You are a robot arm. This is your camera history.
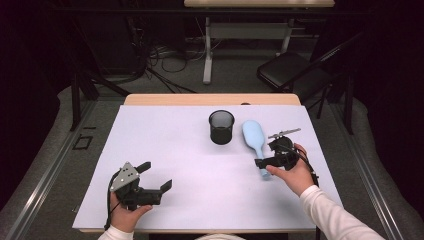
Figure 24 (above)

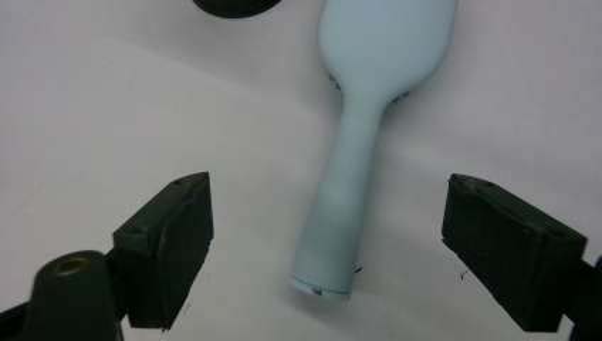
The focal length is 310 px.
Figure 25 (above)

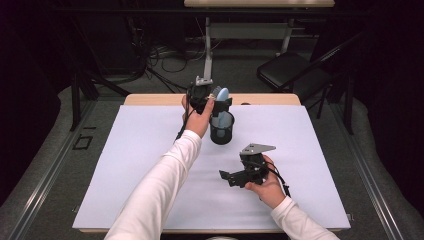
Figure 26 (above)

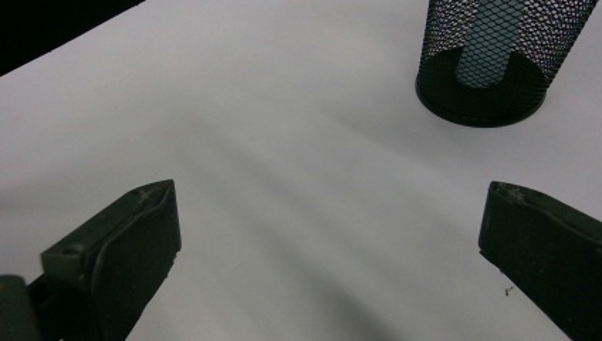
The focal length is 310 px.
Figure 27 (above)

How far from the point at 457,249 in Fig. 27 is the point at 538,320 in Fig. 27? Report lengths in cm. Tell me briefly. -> Close to 4 centimetres.
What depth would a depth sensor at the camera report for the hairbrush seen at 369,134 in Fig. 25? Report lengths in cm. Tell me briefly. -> 15 centimetres from the camera.
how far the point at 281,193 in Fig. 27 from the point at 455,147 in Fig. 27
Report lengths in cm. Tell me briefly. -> roughly 11 centimetres
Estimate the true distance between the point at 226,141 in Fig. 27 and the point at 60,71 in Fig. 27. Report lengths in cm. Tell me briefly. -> Straight line: 27 centimetres.
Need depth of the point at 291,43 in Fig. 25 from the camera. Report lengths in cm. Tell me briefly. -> The camera is 21 centimetres from the point at 291,43 in Fig. 25.
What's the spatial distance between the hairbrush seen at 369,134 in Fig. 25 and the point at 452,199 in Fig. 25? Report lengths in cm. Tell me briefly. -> About 7 centimetres, straight-line.
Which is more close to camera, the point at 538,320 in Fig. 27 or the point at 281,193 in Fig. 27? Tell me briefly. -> The point at 538,320 in Fig. 27 is nearer.
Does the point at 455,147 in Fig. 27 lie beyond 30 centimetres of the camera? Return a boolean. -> false
